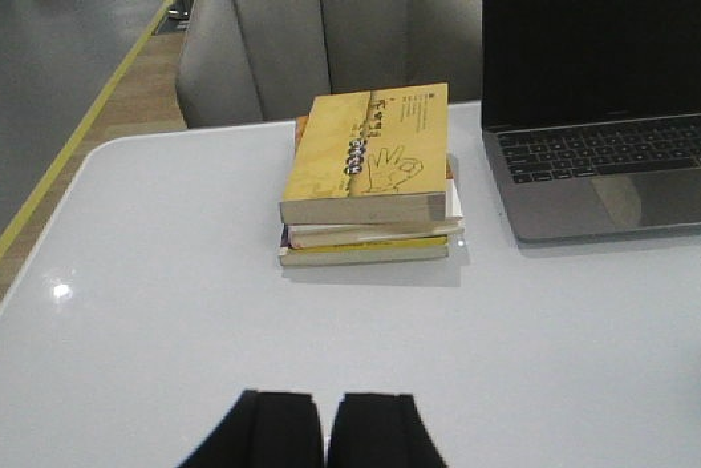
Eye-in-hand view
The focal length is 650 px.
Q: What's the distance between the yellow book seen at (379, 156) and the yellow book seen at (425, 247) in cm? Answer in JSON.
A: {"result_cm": 9.9}
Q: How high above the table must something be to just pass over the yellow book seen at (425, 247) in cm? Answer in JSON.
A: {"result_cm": 1.6}
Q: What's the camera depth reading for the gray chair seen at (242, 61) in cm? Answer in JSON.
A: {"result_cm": 101.3}
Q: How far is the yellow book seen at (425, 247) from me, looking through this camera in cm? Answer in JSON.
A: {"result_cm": 57.9}
